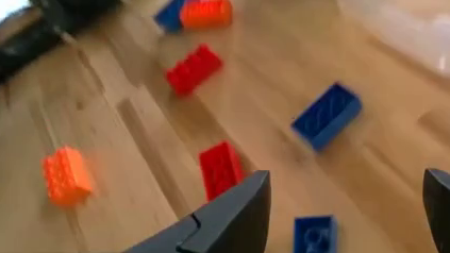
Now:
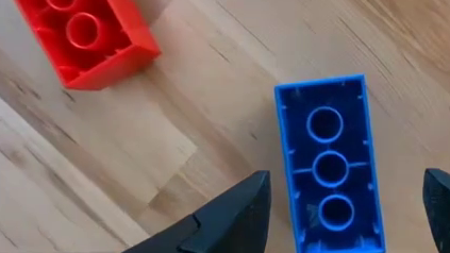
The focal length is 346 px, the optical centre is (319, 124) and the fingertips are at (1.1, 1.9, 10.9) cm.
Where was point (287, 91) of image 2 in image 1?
[299, 221]
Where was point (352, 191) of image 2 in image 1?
out of view
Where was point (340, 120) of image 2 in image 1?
[319, 233]
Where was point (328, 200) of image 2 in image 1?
out of view
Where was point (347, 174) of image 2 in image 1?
out of view
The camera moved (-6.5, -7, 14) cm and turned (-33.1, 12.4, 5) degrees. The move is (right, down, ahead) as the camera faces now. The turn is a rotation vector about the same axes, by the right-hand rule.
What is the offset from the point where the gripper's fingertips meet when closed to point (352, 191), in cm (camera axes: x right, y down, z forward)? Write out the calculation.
In image 1: out of view, so can't triangulate
Estimated depth ≈ 12.5 cm
Right of the camera = (x - centre x) * depth / focal length = (352 - 319) * 12.5 / 346 = 1.2 cm
Down from the camera = (y - centre y) * depth / focal length = (191 - 124) * 12.5 / 346 = 2.4 cm
From the fingertips = (right, down, depth) - fingertips = (1.2, 2.4, 12.5) - (1.1, 1.9, 10.9) = (0.1, 0.5, 1.6) cm
Is that point where the fingertips would close? maybe
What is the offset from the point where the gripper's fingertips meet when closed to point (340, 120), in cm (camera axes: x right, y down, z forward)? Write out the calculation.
In image 1: (319, 233)
Lens distortion: small
Corrected for the turn = (319, 233) rotated by (33.1, -12.4, -5) degrees = (242, 30)
Disparity in x = 242 - 340 = -98 px
Pixels from centre = 242 - 319 = -77 px
Depth = (focal length * move right - pixels from centre * move ahead) / disparity = (346 * (-6.5) - (-77) * 14) / (-98) = (-2249 - (-1078)) / (-98) = -1171 / (-98) = 11.9 cm
Right of the camera = (x - centre x) * depth / focal length = (340 - 319) * 11.9 / 346 = 0.7 cm
Down from the camera = (y - centre y) * depth / focal length = (120 - 124) * 11.9 / 346 = -0.1 cm
From the fingertips = (right, down, depth) - fingertips = (0.7, -0.1, 11.9) - (1.1, 1.9, 10.9) = (-0.4, -2.0, 1.0) cm
Is that point where the fingertips would close? no
